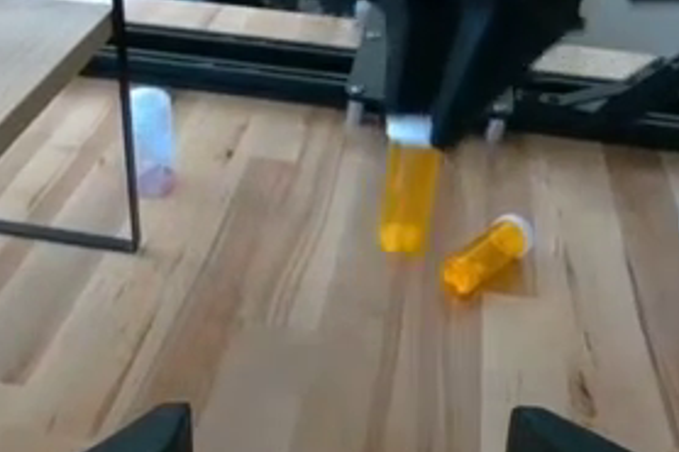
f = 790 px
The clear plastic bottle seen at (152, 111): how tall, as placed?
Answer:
roughly 61 mm
